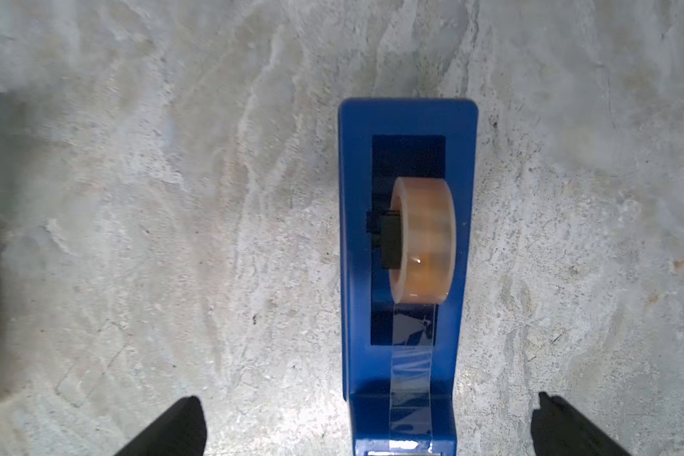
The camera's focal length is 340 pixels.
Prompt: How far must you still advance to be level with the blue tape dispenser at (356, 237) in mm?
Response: 70

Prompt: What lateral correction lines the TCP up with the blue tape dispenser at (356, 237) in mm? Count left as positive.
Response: 3

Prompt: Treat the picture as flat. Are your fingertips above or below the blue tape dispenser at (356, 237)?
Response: below

